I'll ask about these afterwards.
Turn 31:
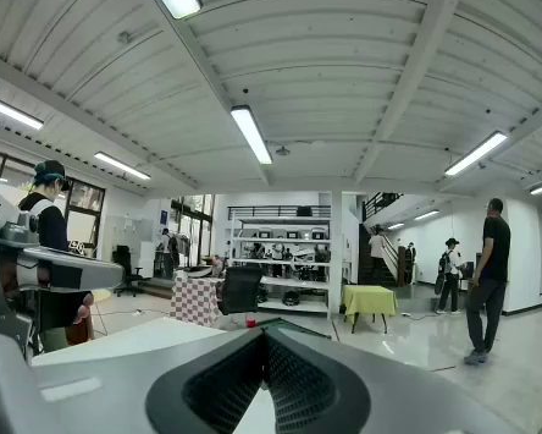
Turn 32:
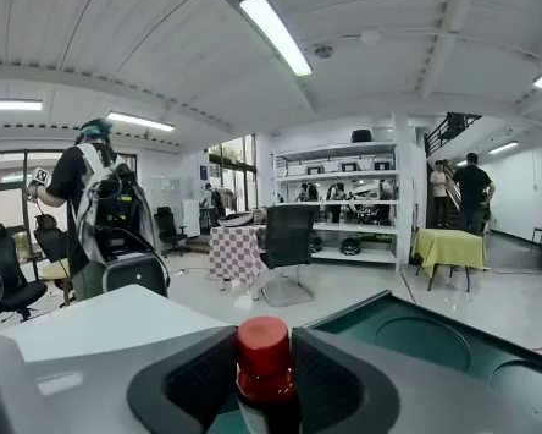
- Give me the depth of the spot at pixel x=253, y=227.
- 183 centimeters
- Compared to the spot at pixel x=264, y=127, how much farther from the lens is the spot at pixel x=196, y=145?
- 80 centimeters
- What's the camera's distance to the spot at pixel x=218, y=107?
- 320 centimeters
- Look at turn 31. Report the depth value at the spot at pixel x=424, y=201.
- 403 centimeters
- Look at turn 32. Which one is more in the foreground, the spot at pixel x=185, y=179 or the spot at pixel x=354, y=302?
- The spot at pixel x=354, y=302
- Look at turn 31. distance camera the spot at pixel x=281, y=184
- 423 centimeters
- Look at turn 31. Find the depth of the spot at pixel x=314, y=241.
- 334 centimeters
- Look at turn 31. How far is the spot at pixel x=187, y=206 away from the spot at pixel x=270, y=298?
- 358 centimeters
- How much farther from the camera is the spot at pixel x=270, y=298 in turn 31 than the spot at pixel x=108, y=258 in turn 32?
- 303 centimeters
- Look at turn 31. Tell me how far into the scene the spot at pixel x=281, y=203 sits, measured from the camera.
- 565 centimeters
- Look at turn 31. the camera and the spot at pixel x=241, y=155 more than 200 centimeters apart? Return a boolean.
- True
